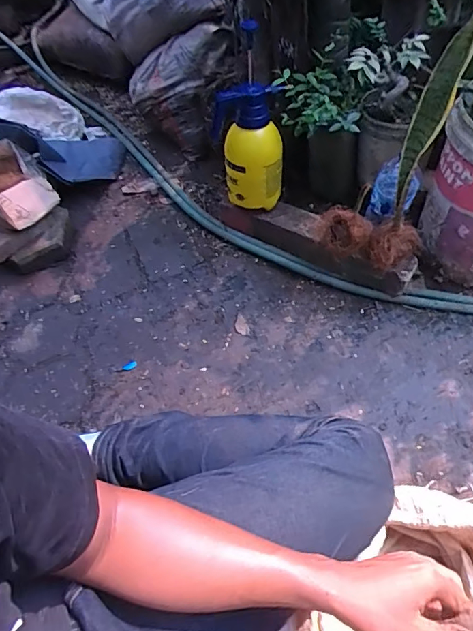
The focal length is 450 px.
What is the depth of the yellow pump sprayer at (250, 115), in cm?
98.4
